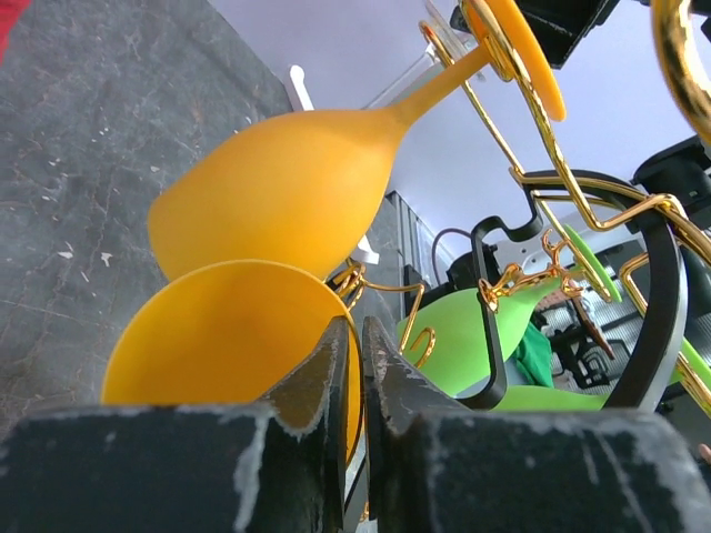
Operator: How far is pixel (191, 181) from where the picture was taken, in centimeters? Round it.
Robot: 19 centimeters
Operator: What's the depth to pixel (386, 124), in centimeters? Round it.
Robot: 18 centimeters
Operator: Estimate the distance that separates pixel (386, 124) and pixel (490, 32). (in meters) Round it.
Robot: 0.05 meters
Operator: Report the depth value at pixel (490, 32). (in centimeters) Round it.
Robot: 15 centimeters
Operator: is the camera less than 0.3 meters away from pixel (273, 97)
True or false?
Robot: false
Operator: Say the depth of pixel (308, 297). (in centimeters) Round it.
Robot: 16 centimeters
